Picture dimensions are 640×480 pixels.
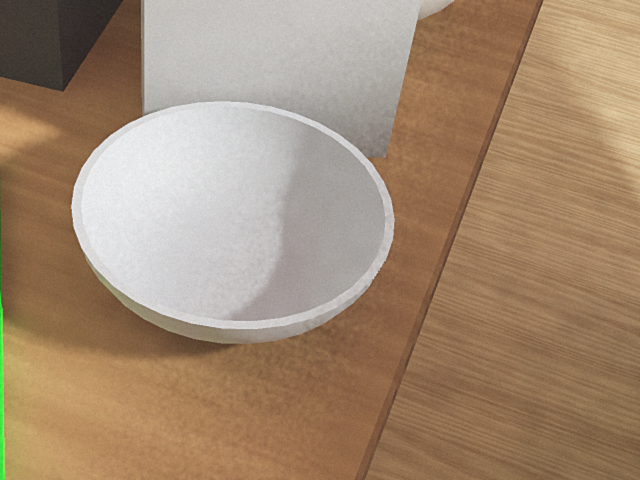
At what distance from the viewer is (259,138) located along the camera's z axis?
37.5 centimetres

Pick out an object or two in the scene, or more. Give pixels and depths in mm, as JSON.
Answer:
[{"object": "bowl", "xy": [232, 221], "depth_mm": 366}]

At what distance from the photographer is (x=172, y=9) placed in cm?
34.1

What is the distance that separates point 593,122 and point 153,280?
4.118 feet

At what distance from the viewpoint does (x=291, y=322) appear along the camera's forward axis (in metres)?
0.30

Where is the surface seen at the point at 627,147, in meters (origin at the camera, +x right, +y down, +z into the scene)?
(0.444, -0.133, 1.464)

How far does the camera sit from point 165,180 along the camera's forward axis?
1.203 ft

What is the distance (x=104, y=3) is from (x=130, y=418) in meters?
0.20

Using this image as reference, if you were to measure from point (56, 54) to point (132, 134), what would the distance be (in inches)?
2.67

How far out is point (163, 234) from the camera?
358 mm

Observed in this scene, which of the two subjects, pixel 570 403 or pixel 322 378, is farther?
pixel 570 403

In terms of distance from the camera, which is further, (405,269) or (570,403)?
(570,403)

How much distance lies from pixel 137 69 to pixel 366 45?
0.368ft

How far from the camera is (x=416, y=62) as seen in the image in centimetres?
45.5

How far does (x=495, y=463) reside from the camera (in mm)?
1067

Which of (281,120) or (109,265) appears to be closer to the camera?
(109,265)

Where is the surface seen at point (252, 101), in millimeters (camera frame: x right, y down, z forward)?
(-25, -51, 375)

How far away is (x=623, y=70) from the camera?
5.243ft
